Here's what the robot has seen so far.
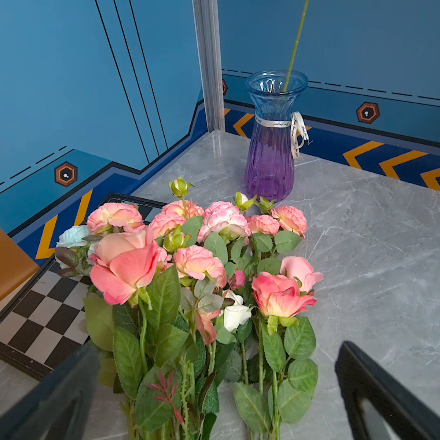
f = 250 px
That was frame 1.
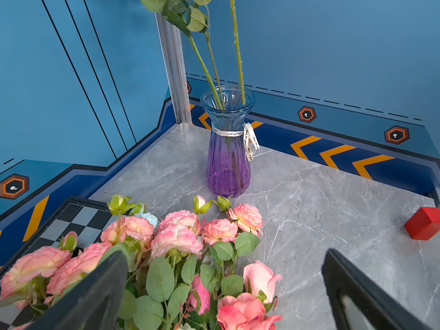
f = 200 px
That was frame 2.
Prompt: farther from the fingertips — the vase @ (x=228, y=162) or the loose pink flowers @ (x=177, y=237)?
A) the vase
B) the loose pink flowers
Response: A) the vase

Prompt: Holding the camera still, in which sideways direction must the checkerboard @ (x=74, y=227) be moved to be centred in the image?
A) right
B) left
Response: A) right

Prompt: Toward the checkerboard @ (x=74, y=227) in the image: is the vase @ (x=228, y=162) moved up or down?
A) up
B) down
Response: B) down

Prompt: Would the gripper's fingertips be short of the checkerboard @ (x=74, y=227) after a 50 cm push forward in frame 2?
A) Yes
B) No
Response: B) No

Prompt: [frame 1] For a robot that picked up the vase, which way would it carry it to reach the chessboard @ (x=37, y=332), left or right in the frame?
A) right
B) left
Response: B) left

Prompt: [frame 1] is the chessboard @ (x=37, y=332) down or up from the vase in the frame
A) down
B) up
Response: A) down

